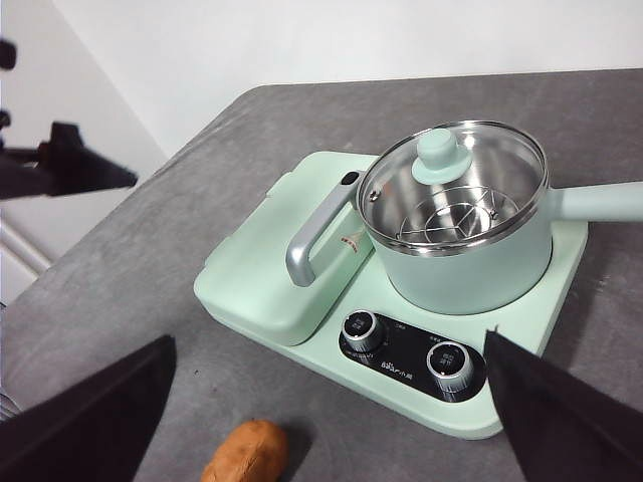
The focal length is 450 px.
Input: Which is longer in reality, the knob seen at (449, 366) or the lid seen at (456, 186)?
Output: lid
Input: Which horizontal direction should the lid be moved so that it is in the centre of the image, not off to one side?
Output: left
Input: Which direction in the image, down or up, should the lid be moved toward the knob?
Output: down
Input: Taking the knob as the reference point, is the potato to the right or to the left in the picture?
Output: left
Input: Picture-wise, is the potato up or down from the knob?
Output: down
